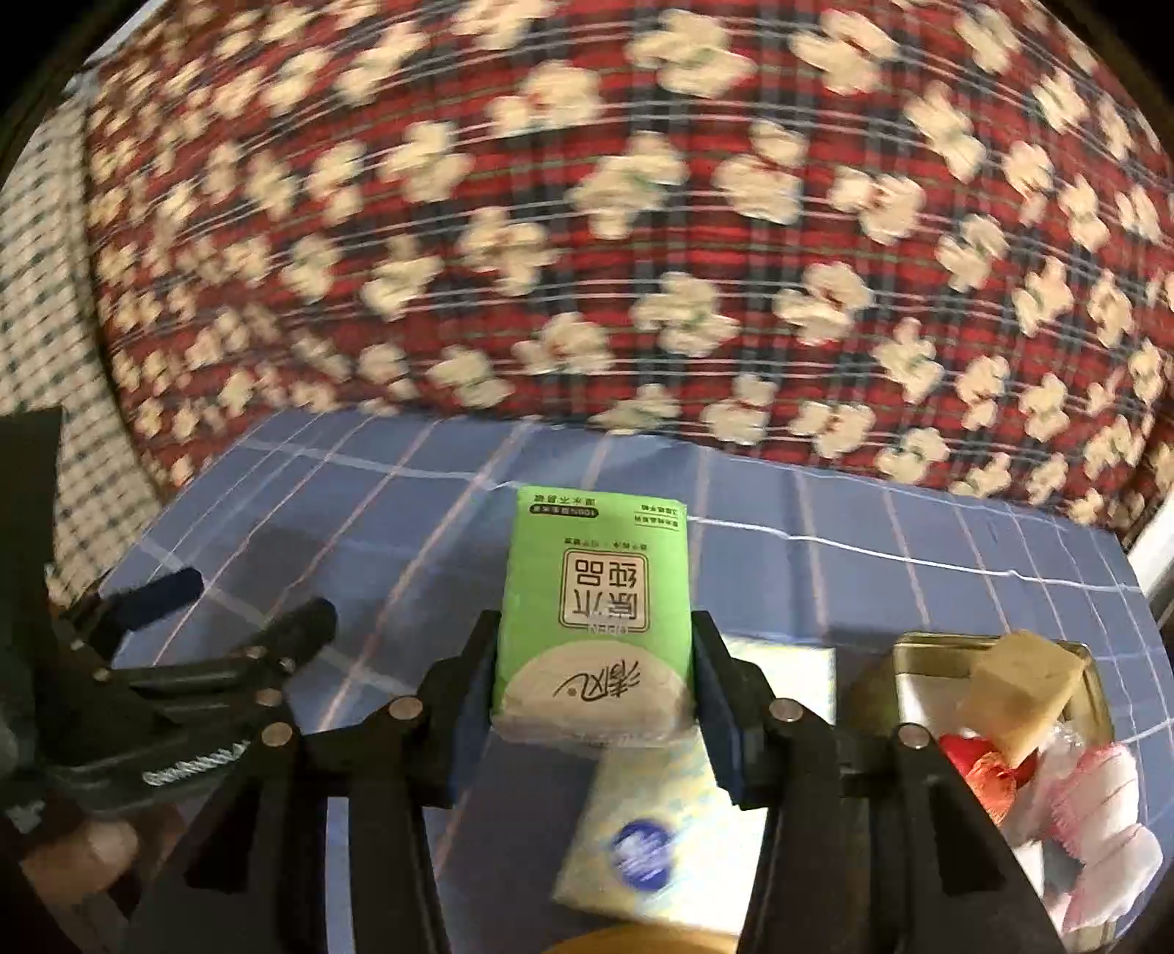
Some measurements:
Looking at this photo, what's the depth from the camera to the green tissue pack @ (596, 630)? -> around 101 mm
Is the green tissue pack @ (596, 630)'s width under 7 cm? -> yes
